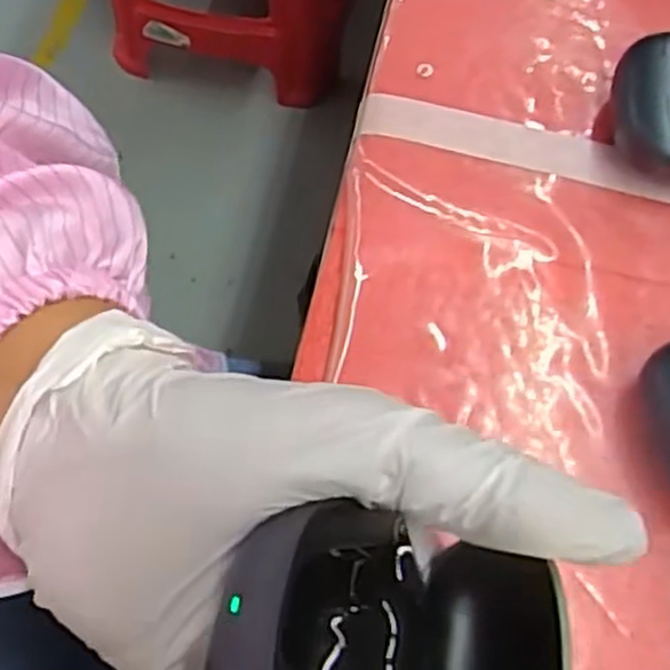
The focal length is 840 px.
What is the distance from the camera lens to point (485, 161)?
0.31 metres

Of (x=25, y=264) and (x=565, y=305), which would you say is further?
(x=565, y=305)

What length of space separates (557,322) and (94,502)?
0.552ft

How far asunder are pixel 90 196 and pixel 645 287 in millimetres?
184

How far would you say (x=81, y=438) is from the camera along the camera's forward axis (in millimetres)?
172

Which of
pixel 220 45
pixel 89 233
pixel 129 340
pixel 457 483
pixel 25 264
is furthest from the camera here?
pixel 220 45

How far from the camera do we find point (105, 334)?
18.5 centimetres

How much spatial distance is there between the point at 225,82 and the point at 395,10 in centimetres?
98.8

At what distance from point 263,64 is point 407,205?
3.297 ft

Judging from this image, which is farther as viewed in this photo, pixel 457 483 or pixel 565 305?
pixel 565 305

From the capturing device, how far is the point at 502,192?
304mm

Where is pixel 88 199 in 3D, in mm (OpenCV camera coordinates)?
(-68, -37, 230)

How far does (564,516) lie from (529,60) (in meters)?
0.22

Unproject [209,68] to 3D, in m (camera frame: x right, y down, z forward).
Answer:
(-0.190, -0.406, 1.265)

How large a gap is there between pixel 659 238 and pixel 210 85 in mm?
1086

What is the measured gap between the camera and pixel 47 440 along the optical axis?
0.598 feet

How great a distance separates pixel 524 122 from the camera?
32.0 centimetres

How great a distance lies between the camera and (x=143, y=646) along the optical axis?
18.4 centimetres

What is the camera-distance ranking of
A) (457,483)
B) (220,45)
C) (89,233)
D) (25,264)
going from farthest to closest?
(220,45), (89,233), (25,264), (457,483)

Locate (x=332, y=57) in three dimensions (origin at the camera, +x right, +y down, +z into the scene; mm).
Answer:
(-4, -399, 1201)

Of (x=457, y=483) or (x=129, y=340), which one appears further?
(x=129, y=340)

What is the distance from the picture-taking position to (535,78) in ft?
1.07

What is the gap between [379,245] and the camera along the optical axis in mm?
298
